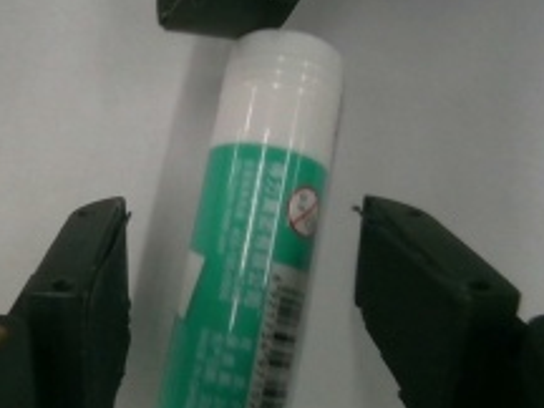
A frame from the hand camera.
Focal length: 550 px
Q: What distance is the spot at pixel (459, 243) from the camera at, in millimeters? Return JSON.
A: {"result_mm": 83}
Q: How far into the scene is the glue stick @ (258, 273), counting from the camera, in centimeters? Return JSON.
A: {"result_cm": 9.3}
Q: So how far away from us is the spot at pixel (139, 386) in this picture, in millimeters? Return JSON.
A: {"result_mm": 116}
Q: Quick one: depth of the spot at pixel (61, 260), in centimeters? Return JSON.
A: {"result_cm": 7.2}
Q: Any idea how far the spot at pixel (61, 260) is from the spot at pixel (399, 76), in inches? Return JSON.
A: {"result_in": 3.9}
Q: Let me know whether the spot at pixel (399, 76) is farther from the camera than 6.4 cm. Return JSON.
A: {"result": true}
